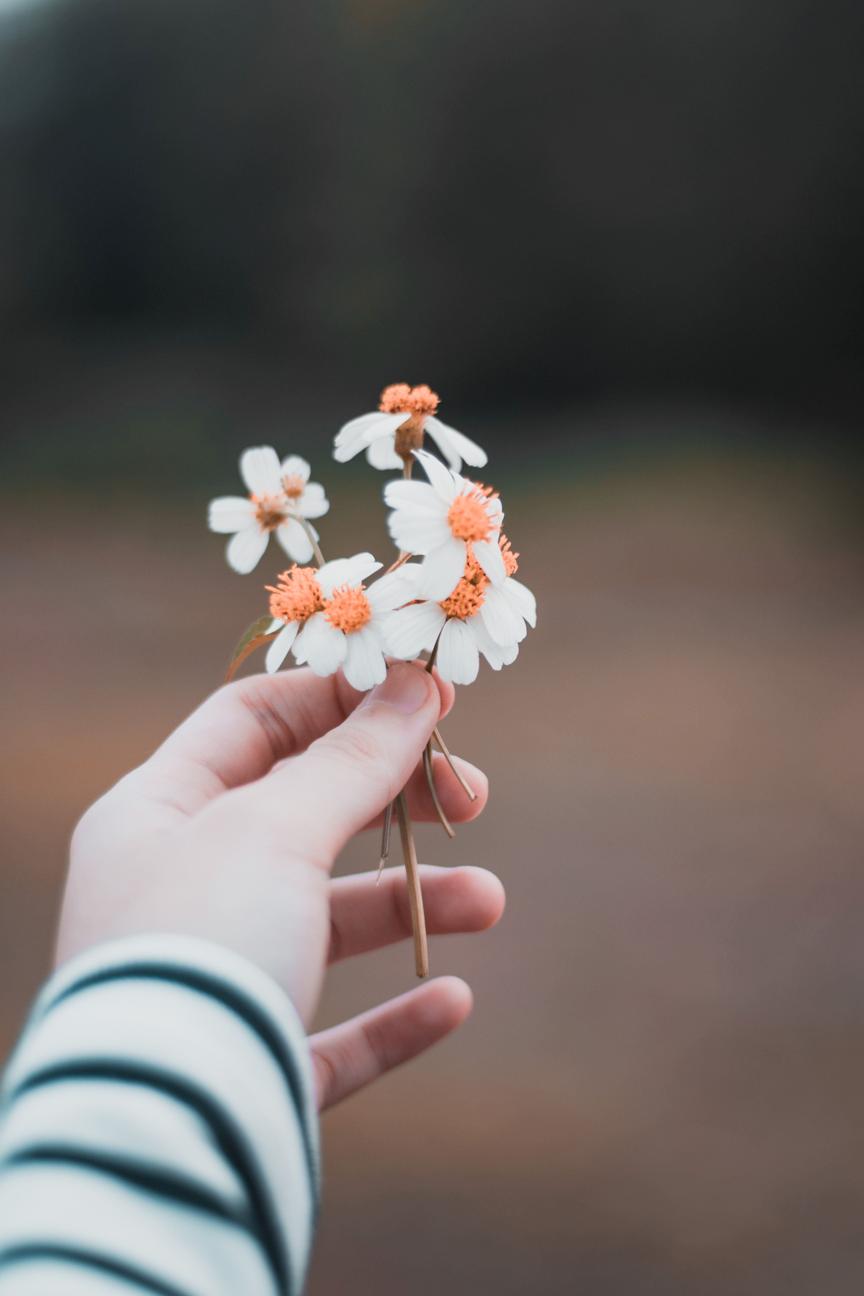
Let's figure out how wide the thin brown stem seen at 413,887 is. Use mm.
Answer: 3 millimeters
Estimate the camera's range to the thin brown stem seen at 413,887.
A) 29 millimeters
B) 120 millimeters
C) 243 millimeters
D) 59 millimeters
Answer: C) 243 millimeters
